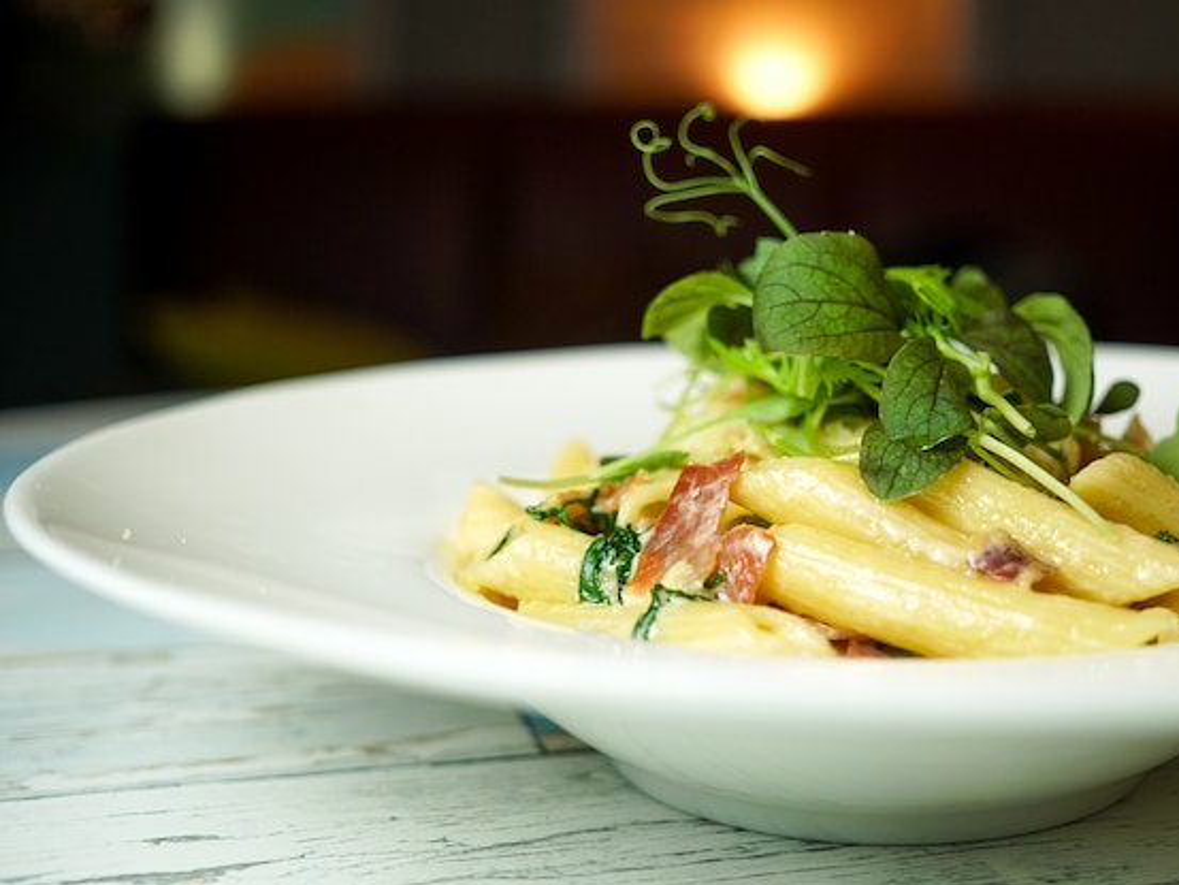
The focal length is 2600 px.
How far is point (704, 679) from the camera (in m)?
0.24
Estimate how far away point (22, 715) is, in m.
0.33
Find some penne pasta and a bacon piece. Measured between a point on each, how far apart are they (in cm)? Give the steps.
Penne pasta: pixel (943, 602), depth ≈ 30.4 cm
Bacon piece: pixel (687, 525), depth ≈ 32.3 cm
Offset in the image plane ≈ 3.1 cm
Depth offset = 32.3 - 30.4 = 1.9 cm
Distance = sqrt(offset in the image plane^2 + depth offset^2) = sqrt(3.1^2 + 1.9^2) = 3.6 cm
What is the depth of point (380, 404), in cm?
41.2
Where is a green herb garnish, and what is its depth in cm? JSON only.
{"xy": [887, 346], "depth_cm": 32.0}
